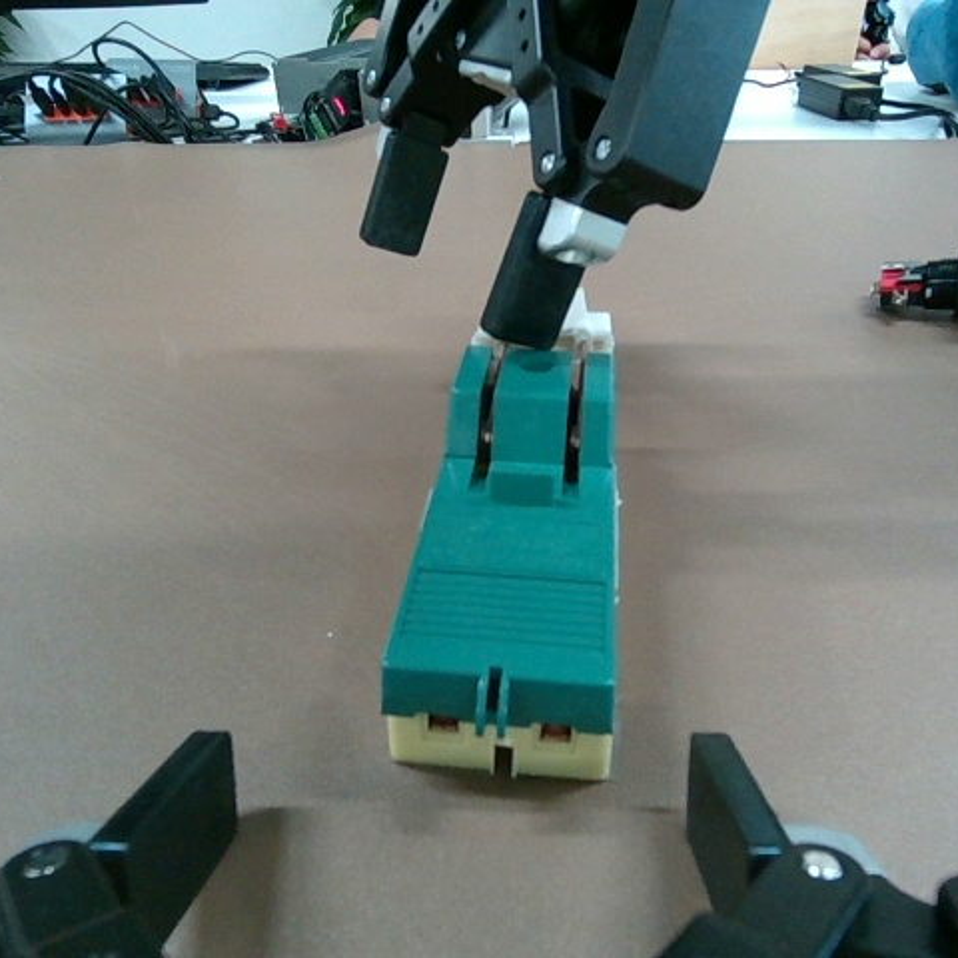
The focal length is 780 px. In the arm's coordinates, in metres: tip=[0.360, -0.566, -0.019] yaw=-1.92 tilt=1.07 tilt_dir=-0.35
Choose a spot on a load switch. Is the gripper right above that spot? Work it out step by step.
Load switch: pixel (515, 579)
Going straight down, the gripper lands at: (460, 780)
Offset right in the picture: about 0.012 m
Offset up in the picture: about 0.022 m
Picture right, in the arm's axes = (cos(yaw), sin(yaw)) = (cos(-1.92), sin(-1.92)) = (-0.342, -0.940)
Picture up, in the arm's axes = (-sin(yaw), cos(yaw)) = (0.940, -0.342)
Move = offset right * picture right + offset up * picture up = 0.012 * (-0.342, -0.940) + 0.022 * (0.940, -0.342) = (0.017, -0.019) m
Target = tip + move = (0.360, -0.566) + (0.017, -0.019) = (0.377, -0.585) m
Distance to move = sqrt(0.017^2 + (-0.019)^2) = 0.025 m
Lined up (within 0.02 m)? 0.025 >= 0.02, so no
